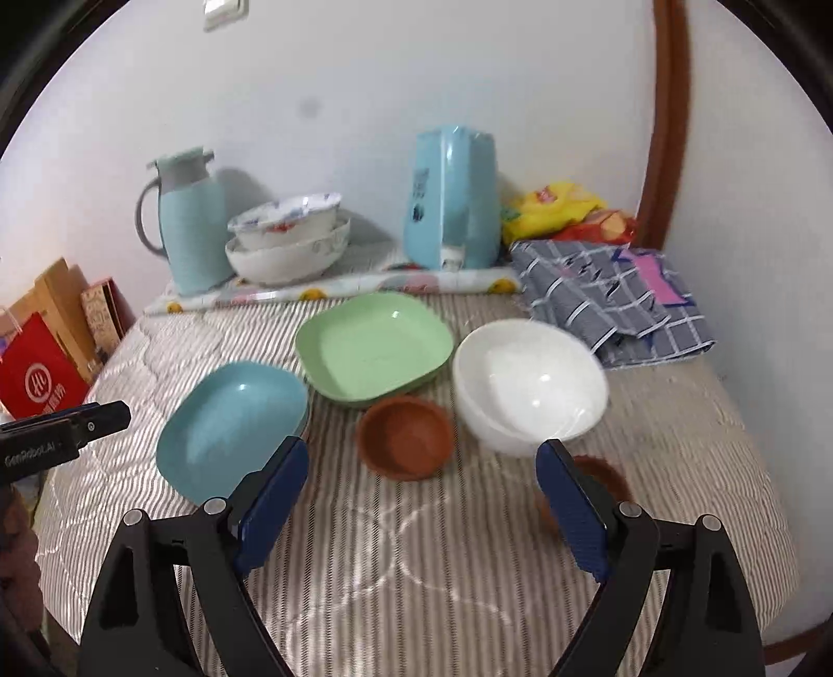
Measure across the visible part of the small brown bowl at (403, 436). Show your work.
Actual span: about 7.1 cm
Edges: (356, 438), (453, 438)
Span in pixels = 453 - 356 = 97 px
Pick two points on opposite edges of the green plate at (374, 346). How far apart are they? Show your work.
Actual span: about 14.6 cm
Edges: (306, 374), (441, 320)
Span in pixels = sqrt((441 - 306)^2 + (374 - 320)^2) = 145 px
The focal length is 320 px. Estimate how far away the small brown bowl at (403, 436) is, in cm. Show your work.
Distance from the camera = focal length * actual span / span in pixels = 320 * 7.1 / 97 = 23.4 cm
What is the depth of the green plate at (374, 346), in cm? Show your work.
Distance from the camera = focal length * actual span / span in pixels = 320 * 14.6 / 145 = 32.2 cm
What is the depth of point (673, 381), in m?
0.298
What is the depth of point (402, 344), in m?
0.343
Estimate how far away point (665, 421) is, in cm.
25.8
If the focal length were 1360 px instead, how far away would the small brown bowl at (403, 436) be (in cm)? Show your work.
Distance from the camera = focal length * actual span / span in pixels = 1360 * 7.1 / 97 = 99.5 cm
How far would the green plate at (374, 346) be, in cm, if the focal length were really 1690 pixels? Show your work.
Distance from the camera = focal length * actual span / span in pixels = 1690 * 14.6 / 145 = 170.2 cm
